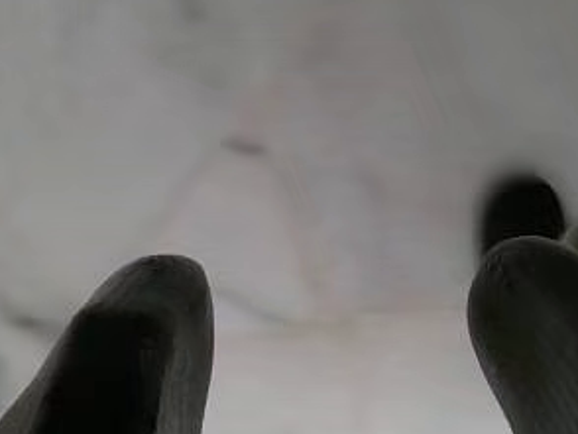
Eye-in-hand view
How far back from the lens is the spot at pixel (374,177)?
Close to 0.651 meters.
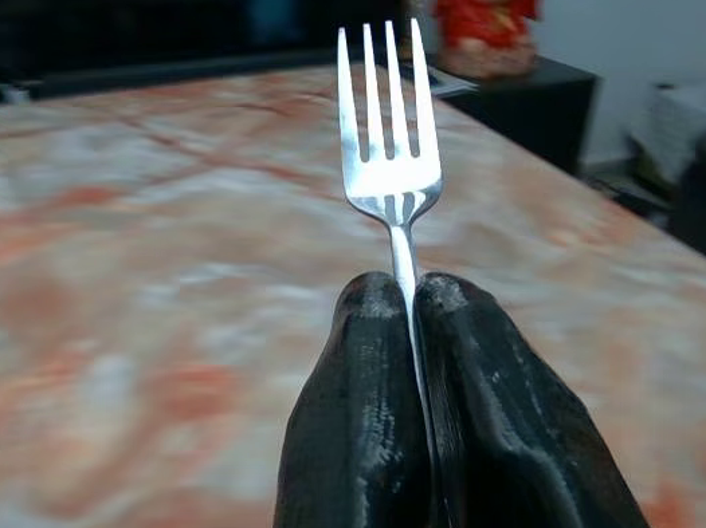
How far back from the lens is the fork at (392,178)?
Close to 0.126 meters.
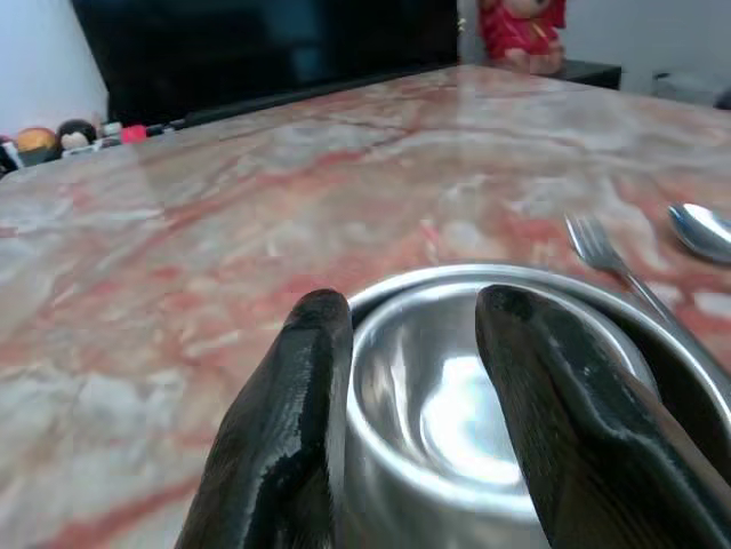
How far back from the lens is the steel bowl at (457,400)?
Close to 0.212 meters.
